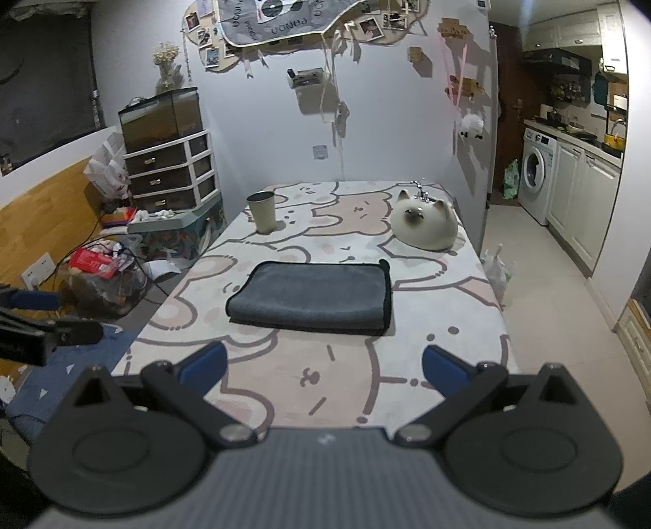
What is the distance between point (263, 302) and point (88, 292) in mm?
822

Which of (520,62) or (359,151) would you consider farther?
(520,62)

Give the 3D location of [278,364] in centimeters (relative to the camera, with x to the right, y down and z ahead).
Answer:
(-7.5, 13.9, 46.6)

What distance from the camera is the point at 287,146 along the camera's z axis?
1.13 meters

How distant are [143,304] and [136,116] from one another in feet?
2.47

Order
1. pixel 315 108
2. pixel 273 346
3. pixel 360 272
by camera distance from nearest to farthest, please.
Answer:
pixel 273 346 → pixel 360 272 → pixel 315 108

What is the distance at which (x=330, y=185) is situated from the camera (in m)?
1.14

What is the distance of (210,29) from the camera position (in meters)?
0.85

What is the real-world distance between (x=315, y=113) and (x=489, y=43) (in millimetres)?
735

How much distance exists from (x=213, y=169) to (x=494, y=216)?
2.42 metres

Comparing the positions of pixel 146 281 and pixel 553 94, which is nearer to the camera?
pixel 146 281

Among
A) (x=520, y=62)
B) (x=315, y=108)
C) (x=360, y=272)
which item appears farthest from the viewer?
(x=520, y=62)

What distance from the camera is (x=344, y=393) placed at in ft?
1.35

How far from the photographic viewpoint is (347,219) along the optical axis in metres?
0.88

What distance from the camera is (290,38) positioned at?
85.4 cm

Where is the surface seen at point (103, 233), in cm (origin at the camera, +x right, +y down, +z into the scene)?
(-101.5, -19.9, 110.0)

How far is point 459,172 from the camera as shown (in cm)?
105.3

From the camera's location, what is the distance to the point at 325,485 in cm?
4.3

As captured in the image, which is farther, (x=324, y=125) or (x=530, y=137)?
(x=530, y=137)

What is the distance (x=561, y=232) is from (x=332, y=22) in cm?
231.6

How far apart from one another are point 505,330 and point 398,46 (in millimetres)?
978

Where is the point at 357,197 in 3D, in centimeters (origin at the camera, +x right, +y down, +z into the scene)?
(11.0, -27.6, 101.9)

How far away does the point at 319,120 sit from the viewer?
3.434 feet
